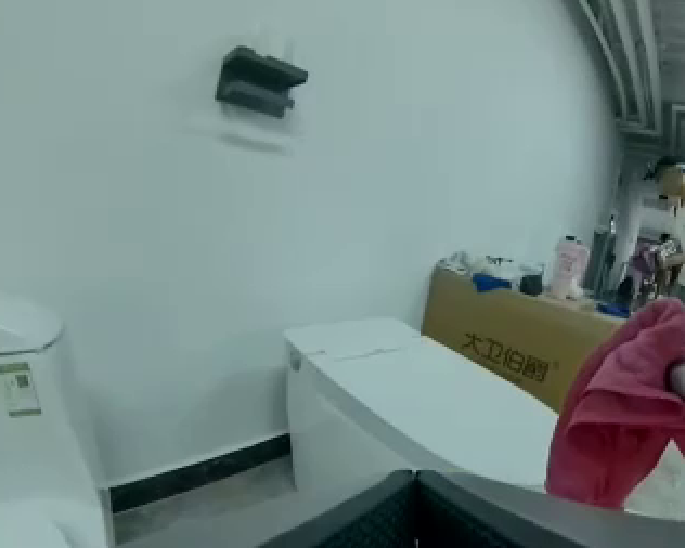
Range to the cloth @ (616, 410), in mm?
148 millimetres
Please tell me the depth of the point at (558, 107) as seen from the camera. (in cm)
168.0 centimetres
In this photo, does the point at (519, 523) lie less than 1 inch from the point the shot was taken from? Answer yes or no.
no
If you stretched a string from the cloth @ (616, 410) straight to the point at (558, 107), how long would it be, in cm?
223.6 centimetres
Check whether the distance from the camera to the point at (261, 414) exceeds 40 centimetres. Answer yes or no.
yes
